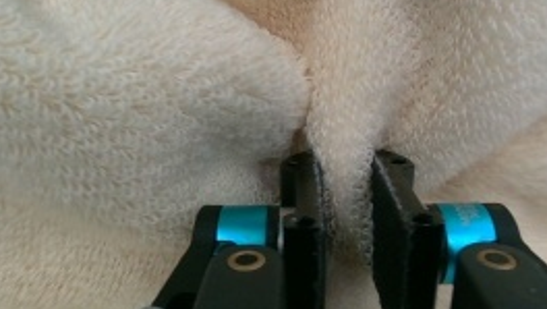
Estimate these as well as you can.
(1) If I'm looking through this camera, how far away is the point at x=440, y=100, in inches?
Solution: Looks like 4.4 inches.
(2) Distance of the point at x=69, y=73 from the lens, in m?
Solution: Its depth is about 0.091 meters.
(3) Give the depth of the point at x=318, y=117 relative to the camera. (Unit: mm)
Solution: Maybe 118 millimeters.
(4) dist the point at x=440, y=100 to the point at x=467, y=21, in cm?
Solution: 2.2 centimeters or so.
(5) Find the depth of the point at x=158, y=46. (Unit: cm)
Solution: That's 9.3 centimeters.
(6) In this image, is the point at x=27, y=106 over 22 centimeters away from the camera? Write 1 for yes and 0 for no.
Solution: 0
